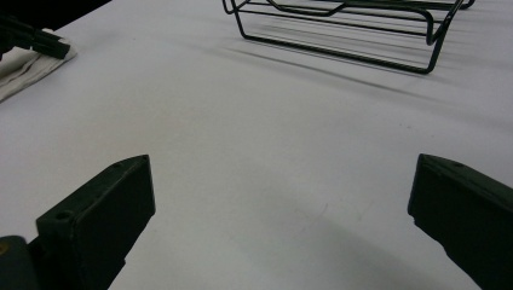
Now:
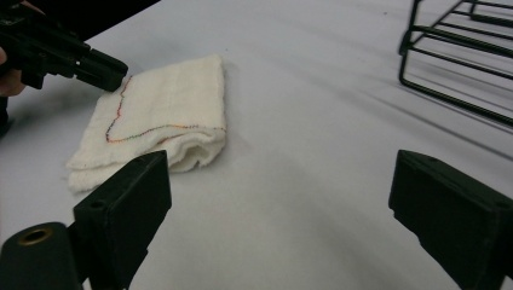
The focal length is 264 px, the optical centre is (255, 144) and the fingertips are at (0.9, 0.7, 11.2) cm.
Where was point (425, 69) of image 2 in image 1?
[261, 28]
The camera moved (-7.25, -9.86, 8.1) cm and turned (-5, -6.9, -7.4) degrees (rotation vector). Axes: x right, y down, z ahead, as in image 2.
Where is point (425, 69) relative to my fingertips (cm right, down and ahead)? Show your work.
In image 1: (261, 28)
Lens distortion: small
With the camera's turn undone = (261, 28) rotated by (5, 6.9, 7.4) degrees = (311, 2)
Parallax in x = 311 - 425 = -114 px
Pixels from centre = 311 - 255 = 56 px
Depth = (focal length × move right - pixels from centre × move ahead) / parallax = (264 × (-7.25) - 56 × 8.1) / (-114) = (-1914 - 453.6) / (-114) = -2367.6 / (-114) = 20.8 cm
Right of the camera = (x - centre x) × depth / focal length = (425 - 255) × 20.8 / 264 = 13.4 cm
Down from the camera = (y - centre y) × depth / focal length = (69 - 144) × 20.8 / 264 = -5.9 cm
From the fingertips = (right, down, depth) - fingertips = (13.4, -5.9, 20.8) - (0.9, 0.7, 11.2) = (12.5, -6.6, 9.6) cm
Between the fingers? no
